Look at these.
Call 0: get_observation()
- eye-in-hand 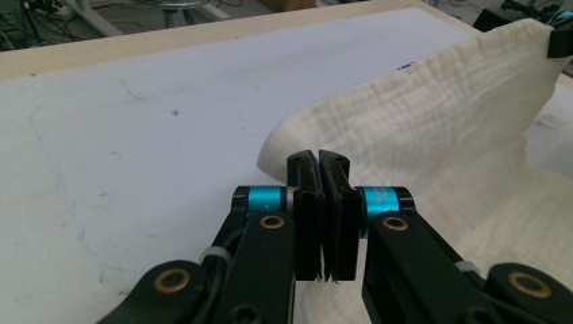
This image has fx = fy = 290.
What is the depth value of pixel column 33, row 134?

Approx. 20.6 centimetres

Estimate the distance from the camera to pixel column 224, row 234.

Approx. 7.7 centimetres

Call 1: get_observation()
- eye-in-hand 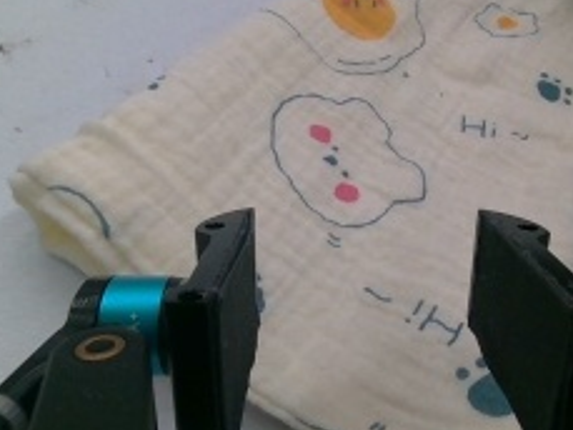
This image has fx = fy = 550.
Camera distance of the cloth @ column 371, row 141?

Approx. 18.7 centimetres

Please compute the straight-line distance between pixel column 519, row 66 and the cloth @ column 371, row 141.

Approx. 9.2 centimetres

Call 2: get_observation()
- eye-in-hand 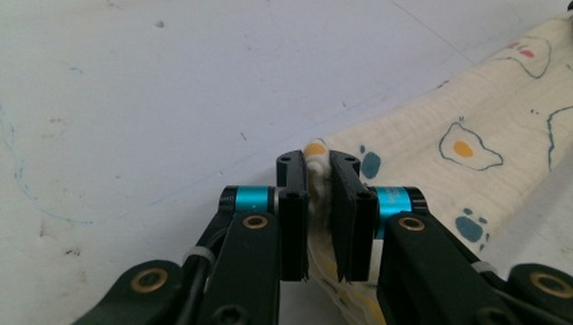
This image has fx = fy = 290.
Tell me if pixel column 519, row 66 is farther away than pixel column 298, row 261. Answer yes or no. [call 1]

Yes

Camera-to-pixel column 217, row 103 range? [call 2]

Approx. 15.9 centimetres

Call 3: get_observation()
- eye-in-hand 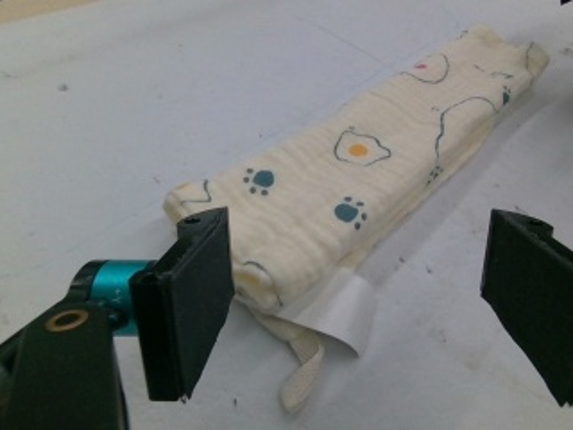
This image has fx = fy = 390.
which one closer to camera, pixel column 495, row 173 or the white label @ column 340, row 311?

The white label @ column 340, row 311

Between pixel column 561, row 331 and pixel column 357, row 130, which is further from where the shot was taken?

Pixel column 357, row 130

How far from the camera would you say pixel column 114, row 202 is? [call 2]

Approx. 12.0 centimetres

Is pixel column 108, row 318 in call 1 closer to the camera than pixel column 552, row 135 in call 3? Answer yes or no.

Yes

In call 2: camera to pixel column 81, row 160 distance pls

Approx. 12.7 centimetres

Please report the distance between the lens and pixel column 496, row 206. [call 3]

Approx. 21.0 centimetres

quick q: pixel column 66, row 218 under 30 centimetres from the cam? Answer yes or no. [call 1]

Yes

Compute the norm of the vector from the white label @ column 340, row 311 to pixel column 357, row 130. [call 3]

Approx. 10.1 centimetres

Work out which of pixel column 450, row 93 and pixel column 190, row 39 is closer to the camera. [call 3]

Pixel column 450, row 93

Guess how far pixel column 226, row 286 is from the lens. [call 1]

Approx. 7.6 centimetres

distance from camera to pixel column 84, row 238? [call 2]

Approx. 11.1 centimetres

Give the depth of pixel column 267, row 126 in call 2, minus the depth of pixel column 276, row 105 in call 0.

-12.1 centimetres

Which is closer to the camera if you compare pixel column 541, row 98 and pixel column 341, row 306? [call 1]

Pixel column 341, row 306

